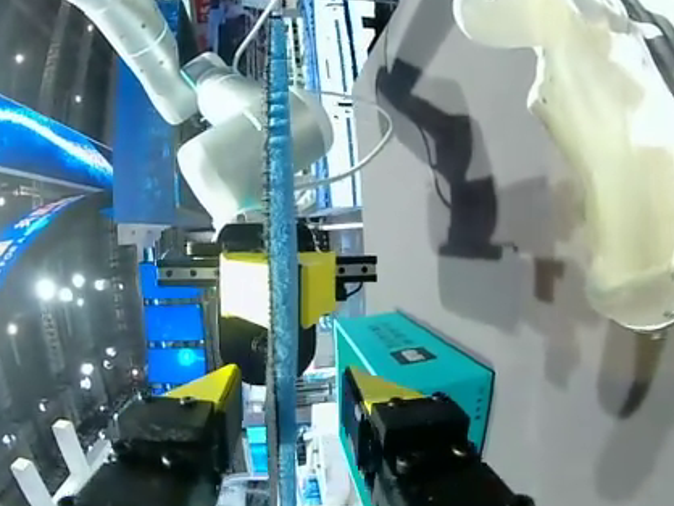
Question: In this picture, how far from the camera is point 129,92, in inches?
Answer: 86 in

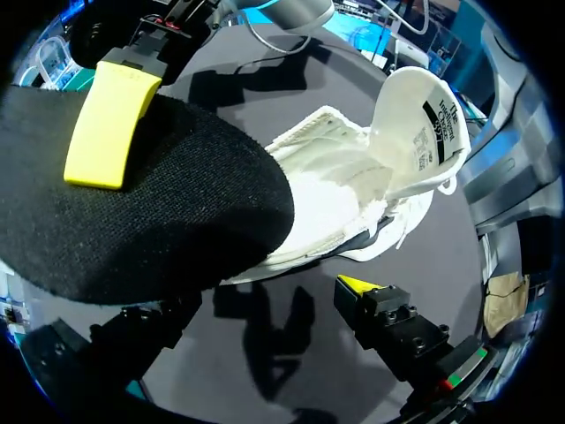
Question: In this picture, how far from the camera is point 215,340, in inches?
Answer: 6 in

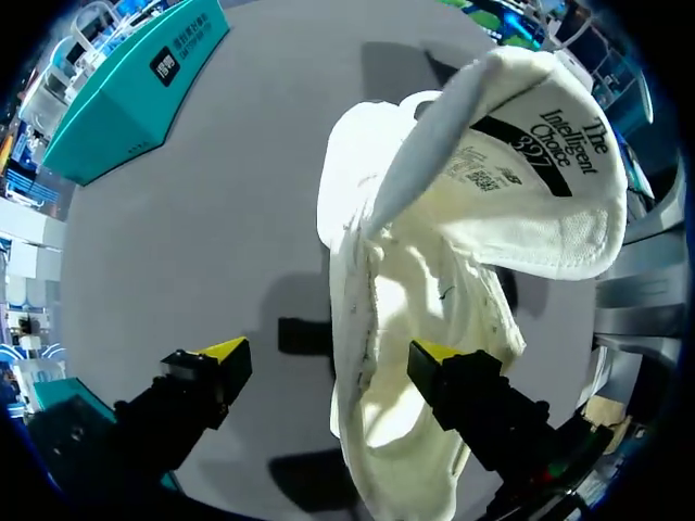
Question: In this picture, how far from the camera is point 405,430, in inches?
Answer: 6 in

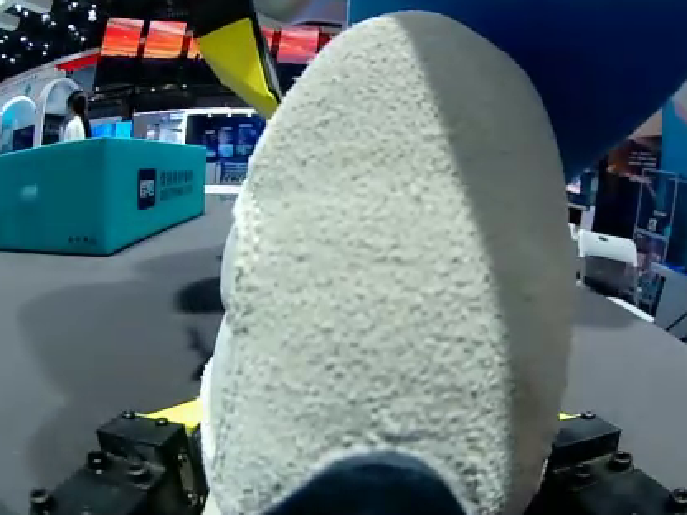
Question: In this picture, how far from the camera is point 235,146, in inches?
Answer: 190 in

